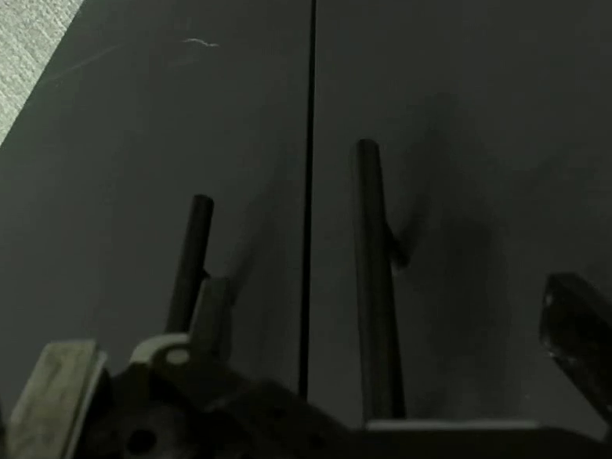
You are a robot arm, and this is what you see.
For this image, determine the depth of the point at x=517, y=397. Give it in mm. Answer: Approx. 182mm.
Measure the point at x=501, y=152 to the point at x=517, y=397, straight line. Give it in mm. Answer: Approx. 114mm.
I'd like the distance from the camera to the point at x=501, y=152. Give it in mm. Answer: Approx. 253mm.
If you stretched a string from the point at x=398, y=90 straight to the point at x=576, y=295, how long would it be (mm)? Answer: Approx. 195mm.
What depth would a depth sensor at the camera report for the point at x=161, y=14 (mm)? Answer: Approx. 592mm.
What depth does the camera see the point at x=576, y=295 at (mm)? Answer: Approx. 146mm.
